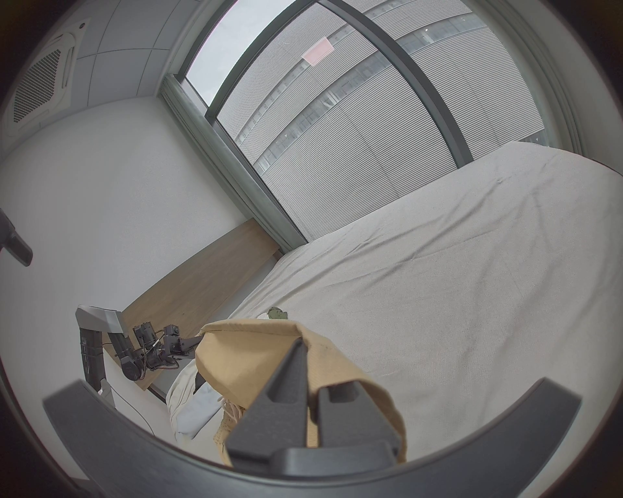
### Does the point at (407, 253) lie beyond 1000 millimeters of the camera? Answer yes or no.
No

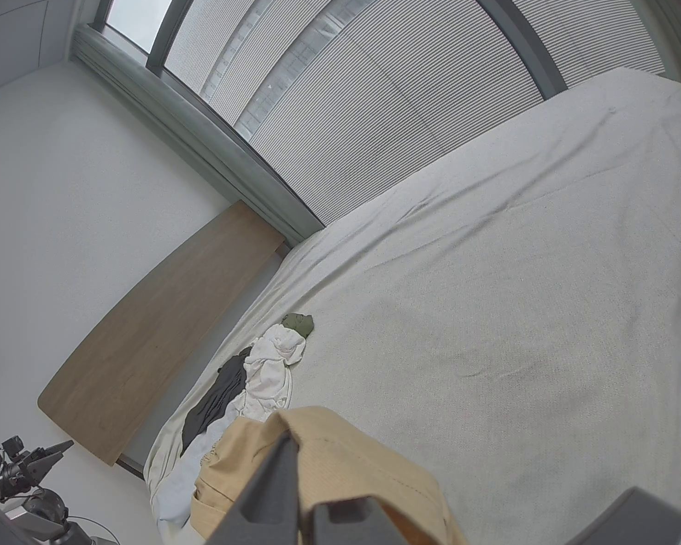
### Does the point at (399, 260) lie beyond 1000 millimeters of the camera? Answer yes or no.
No

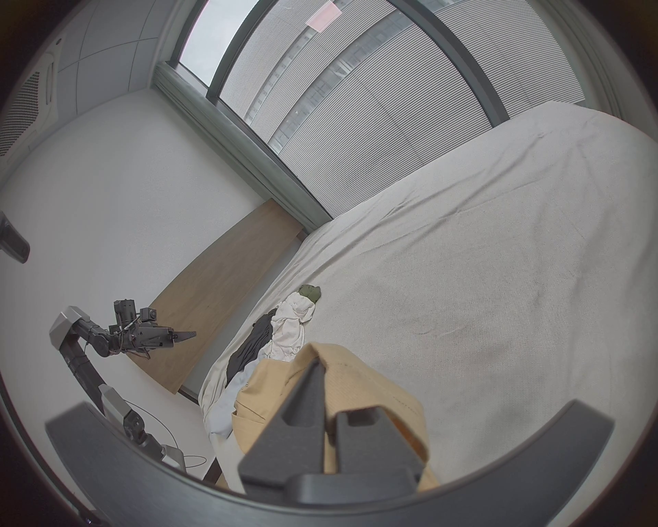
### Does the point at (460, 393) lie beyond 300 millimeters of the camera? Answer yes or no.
No

